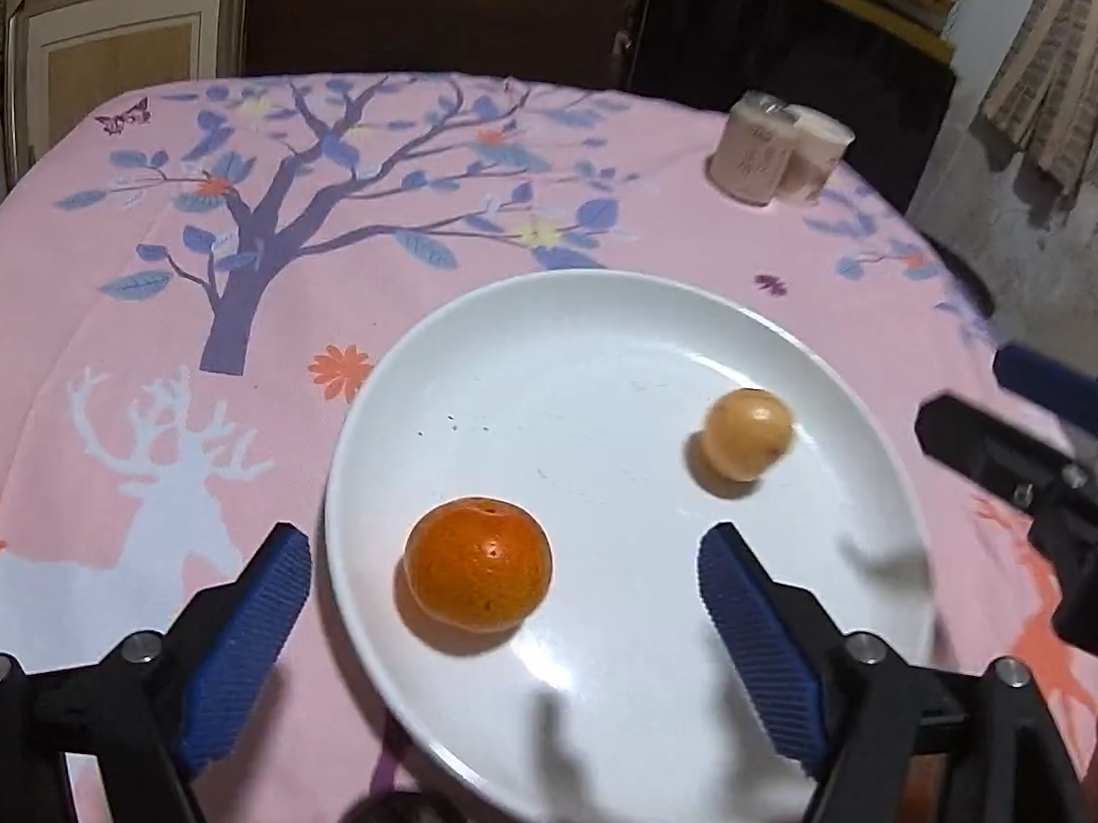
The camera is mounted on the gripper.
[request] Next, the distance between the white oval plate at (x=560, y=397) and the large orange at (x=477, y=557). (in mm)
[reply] The Euclidean distance from the white oval plate at (x=560, y=397) to the large orange at (x=477, y=557) measures 117 millimeters.
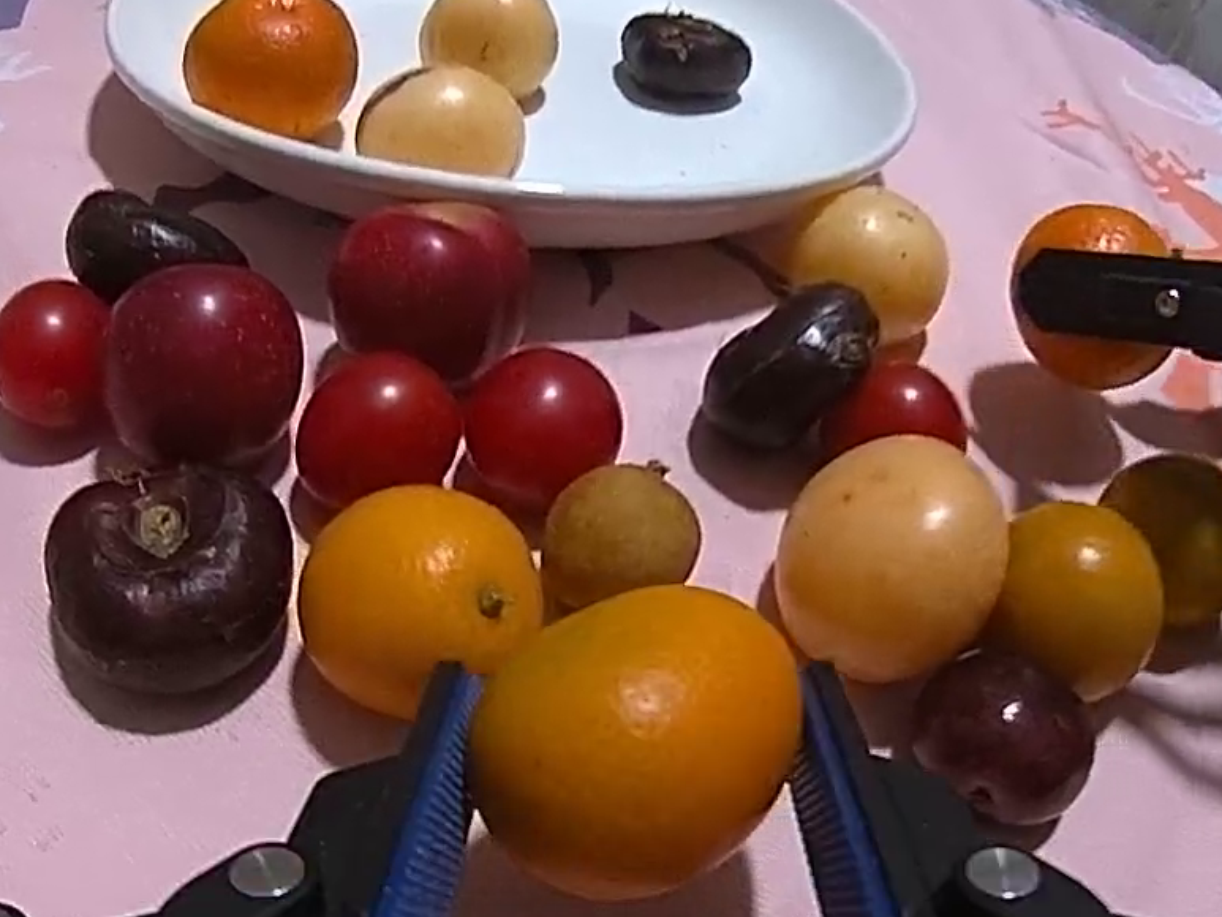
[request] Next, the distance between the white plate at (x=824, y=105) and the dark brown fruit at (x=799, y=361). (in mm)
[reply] The Euclidean distance from the white plate at (x=824, y=105) to the dark brown fruit at (x=799, y=361) measures 166 millimeters.
